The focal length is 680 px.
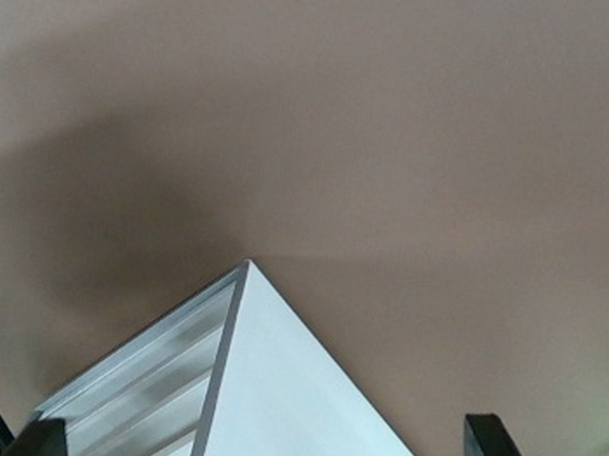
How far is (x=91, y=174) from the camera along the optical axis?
576mm

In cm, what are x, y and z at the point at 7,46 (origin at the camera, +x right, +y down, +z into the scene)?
(-23.8, -14.6, 53.2)

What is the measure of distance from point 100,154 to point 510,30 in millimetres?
349

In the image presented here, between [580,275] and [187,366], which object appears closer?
[187,366]

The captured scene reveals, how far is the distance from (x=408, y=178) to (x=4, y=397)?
17.89 inches

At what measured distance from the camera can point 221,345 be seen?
1.561ft

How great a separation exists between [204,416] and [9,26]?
13.57 inches

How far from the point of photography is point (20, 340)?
2.136 feet

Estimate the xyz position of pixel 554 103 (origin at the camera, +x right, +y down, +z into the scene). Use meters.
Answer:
(0.200, -0.100, 0.532)

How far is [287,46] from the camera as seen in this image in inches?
20.56

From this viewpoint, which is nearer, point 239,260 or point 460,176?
point 460,176

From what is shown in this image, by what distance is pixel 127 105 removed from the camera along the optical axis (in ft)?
1.800

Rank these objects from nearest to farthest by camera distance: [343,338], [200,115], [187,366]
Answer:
[187,366] → [200,115] → [343,338]

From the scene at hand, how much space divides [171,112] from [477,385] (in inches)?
14.98

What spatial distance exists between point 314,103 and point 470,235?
0.178m

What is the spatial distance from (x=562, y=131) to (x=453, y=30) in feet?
0.407

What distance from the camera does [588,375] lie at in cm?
63.9

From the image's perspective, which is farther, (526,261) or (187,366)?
(526,261)

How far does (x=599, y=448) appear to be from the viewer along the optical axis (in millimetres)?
674

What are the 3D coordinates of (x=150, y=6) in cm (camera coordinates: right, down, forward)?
(-12.0, -17.3, 51.4)

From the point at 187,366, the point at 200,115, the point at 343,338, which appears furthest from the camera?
the point at 343,338

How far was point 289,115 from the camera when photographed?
0.546 m

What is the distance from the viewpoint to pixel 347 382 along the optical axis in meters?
0.630
